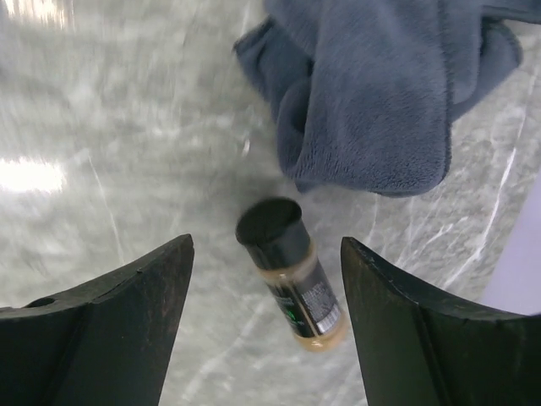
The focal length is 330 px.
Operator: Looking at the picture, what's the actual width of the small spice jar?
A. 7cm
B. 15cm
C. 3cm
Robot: C
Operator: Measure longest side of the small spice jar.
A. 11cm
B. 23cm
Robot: A
